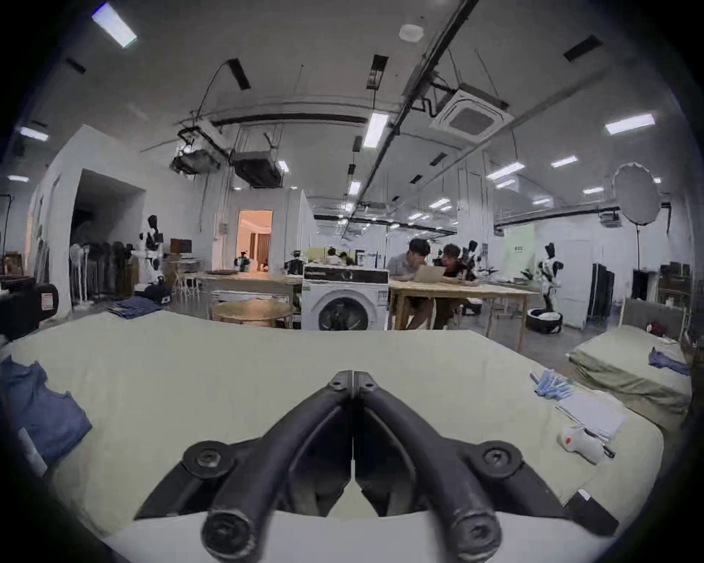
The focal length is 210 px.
Which one is less deep in the scene, the surface at (208, 303) or the surface at (185, 286)?
=> The surface at (208, 303).
The surface at (363, 109) nearer to the lens than the surface at (393, 180)? True or false?
=> True.
Tell me the distance from the viewpoint to the surface at (477, 148).
=> 4.09 meters.
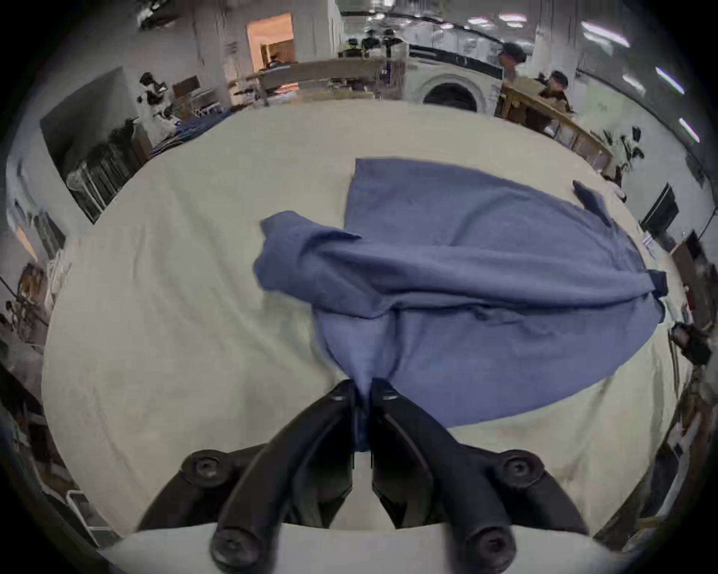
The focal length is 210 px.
Which one is less deep in the scene, the surface at (285, 222) or the surface at (293, 170)?
=> The surface at (285, 222).
The surface at (545, 244) nearer to the lens than the surface at (454, 279)? True or false?
=> False.
Tell me the distance from the viewpoint to the surface at (201, 170).
=> 0.27 meters.
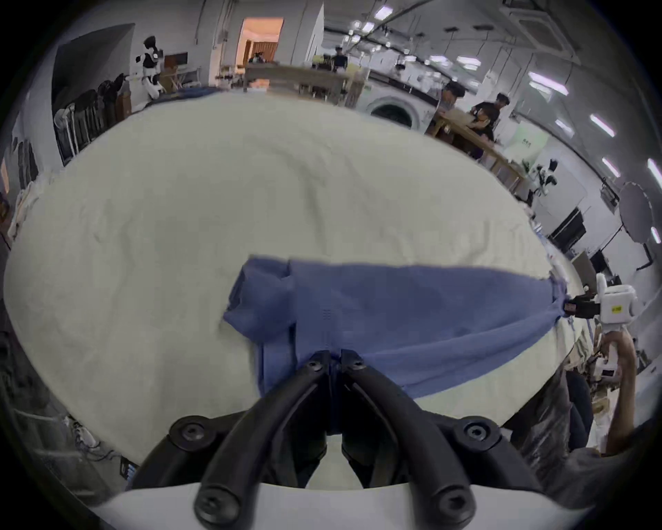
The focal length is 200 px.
Which one is less deep in the scene, the surface at (341, 120) or the surface at (235, 117)?
=> The surface at (235, 117).
The surface at (393, 231) nearer to the lens than the surface at (423, 104)? True or false?
=> True.
Tell me the distance from the viewpoint to the surface at (440, 149).
=> 0.70 meters.
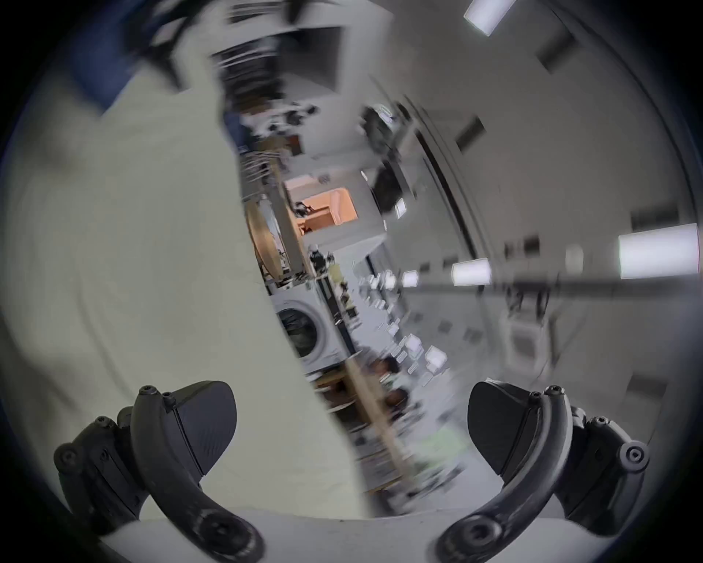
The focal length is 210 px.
Which one is less deep in the scene, the surface at (350, 234) or the surface at (255, 369)?
=> The surface at (255, 369).
The surface at (484, 350) nearer to the lens than the surface at (394, 116)? True or false?
=> False.
Tell me the distance from the viewpoint to the surface at (395, 185).
=> 5.03 meters.
